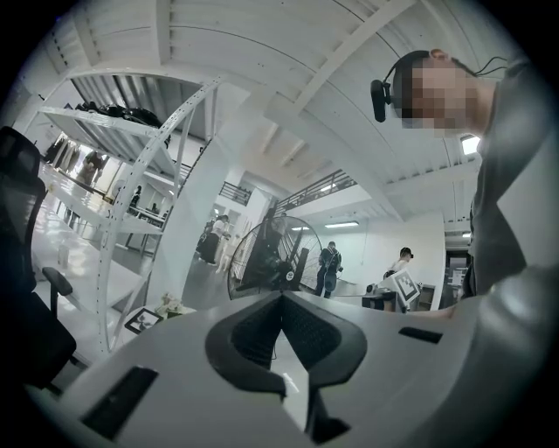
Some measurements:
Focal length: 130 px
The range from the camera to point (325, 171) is 4.01 metres.
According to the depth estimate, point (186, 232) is 0.78 metres from the camera.
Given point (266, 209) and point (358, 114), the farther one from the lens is point (266, 209).
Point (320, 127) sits 1.39 metres from the camera.
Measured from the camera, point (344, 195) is 2.77 metres away.
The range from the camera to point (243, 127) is 0.99 metres.
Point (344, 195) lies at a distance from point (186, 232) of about 2.98 metres.
